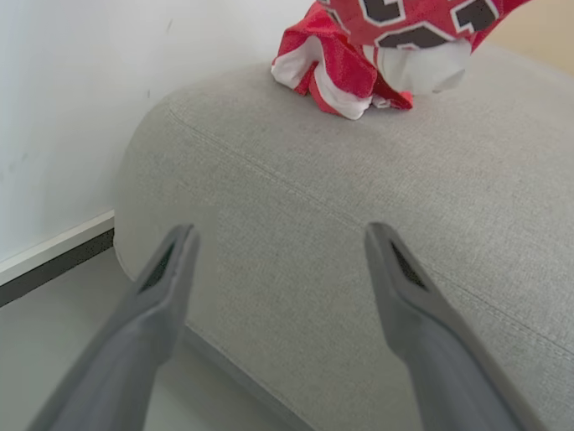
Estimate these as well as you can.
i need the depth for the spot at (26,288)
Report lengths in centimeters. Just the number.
56.1
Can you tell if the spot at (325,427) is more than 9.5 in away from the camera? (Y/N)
Y
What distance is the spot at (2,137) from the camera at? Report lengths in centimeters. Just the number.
42.8
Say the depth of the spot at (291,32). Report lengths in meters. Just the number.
0.400
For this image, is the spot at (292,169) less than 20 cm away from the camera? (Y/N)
N
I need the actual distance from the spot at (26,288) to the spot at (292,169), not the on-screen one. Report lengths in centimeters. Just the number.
44.4
